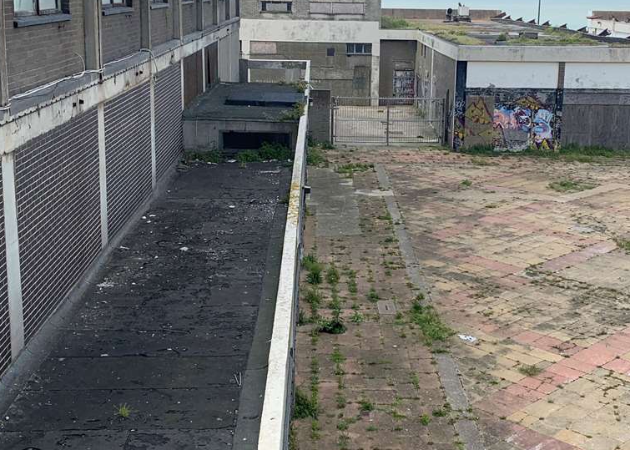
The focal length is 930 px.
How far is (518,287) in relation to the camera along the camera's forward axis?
1667 centimetres

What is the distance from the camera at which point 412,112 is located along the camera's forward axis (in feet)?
135

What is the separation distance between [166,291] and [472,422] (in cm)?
467

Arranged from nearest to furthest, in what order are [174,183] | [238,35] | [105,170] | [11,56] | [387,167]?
[11,56] → [105,170] → [174,183] → [387,167] → [238,35]

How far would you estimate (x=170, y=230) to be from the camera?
16.5m

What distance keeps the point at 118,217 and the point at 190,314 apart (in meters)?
3.91

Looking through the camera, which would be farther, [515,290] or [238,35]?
[238,35]

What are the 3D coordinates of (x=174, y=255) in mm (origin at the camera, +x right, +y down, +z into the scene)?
(-2202, 482, 14922)

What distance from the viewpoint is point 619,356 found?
43.8ft

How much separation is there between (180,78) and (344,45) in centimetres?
2358

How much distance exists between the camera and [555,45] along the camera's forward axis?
31.1 metres

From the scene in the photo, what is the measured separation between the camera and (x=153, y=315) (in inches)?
485

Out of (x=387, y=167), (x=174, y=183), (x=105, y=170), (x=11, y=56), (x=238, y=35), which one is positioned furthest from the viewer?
(x=238, y=35)

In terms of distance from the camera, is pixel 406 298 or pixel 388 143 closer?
pixel 406 298

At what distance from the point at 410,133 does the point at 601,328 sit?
21282 mm

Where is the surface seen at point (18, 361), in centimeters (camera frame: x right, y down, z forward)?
(-325, 150, 1052)

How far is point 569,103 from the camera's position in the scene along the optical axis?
3080 centimetres

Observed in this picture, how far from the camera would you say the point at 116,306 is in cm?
1265

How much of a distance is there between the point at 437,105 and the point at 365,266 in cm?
1734

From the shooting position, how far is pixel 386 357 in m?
13.2

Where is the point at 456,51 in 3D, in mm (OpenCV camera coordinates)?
(4663, -5737, 30510)

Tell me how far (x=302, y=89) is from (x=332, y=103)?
4.61 meters
